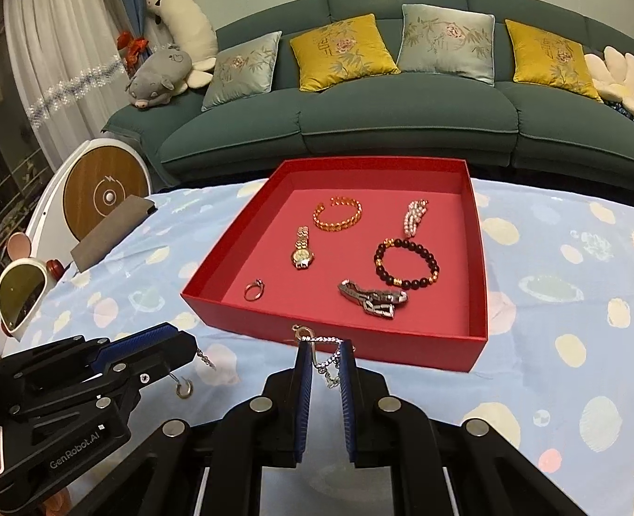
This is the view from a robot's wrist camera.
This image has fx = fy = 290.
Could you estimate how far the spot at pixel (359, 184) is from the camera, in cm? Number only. 36.5
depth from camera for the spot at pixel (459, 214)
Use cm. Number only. 29.5
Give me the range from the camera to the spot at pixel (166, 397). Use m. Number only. 0.209
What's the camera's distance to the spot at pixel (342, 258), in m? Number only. 0.287
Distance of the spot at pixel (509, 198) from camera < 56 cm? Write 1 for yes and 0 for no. 1
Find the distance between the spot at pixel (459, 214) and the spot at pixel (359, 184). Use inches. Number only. 5.3
